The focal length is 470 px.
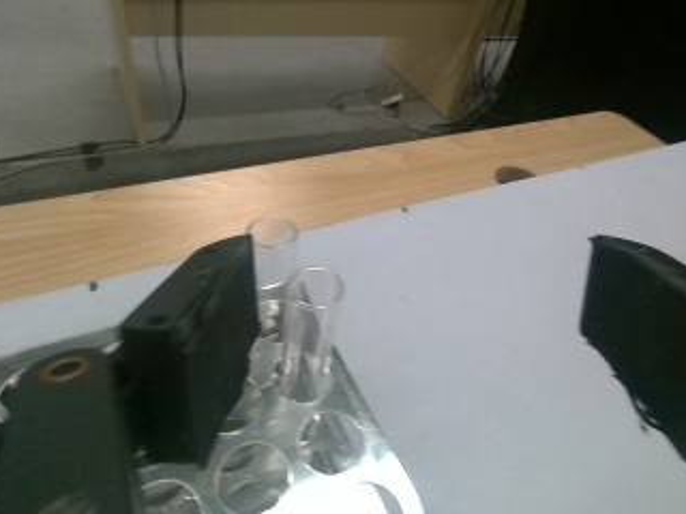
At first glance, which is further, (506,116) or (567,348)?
(506,116)

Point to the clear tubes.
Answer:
(309, 311)

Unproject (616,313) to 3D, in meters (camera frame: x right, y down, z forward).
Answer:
(0.054, 0.011, 0.088)

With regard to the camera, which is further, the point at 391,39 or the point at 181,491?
the point at 391,39

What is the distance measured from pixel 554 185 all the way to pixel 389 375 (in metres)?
0.250

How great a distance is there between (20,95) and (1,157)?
0.368 meters

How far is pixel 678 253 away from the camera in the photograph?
344 mm

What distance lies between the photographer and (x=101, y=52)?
6.248ft

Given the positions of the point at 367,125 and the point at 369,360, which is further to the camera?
the point at 367,125

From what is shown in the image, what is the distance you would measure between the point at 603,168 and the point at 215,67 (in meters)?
1.839

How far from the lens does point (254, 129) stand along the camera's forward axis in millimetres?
1658

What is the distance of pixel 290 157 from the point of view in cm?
157.2

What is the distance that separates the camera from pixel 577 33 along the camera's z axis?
1.211m

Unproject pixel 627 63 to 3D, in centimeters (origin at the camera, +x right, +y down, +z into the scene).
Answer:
(73.1, -50.0, 114.5)

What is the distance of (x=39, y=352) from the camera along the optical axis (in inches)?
8.68

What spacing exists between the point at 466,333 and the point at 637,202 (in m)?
0.241

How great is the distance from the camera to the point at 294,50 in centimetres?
217.4

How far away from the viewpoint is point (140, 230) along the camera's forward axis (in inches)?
12.35
